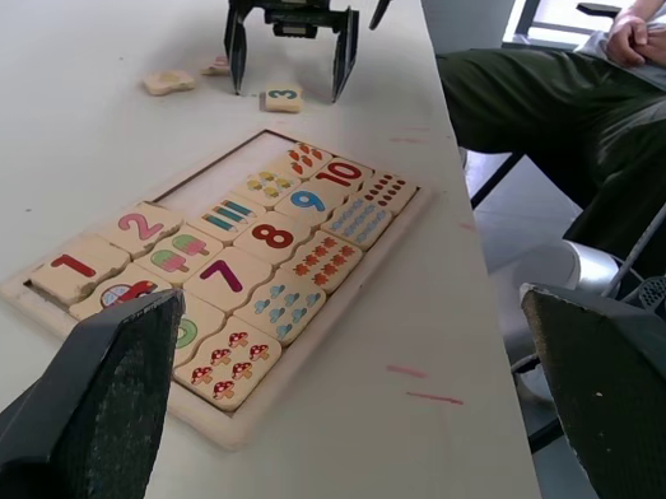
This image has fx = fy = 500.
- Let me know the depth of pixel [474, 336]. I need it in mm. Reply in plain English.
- From the viewpoint of this photo, pixel [474, 336] is 229 millimeters away.
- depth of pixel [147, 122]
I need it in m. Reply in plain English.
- Pixel [147, 122] appears at a camera distance of 0.342 meters.
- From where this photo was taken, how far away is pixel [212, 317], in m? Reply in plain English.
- The z-distance from the camera to pixel [212, 317] is 0.212 meters.
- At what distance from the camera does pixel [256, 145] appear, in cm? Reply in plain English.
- Seen from the camera, pixel [256, 145] lies at a depth of 33.3 centimeters.
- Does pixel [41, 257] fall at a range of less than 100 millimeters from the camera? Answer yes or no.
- No.
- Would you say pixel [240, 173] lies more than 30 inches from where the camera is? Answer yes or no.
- No.
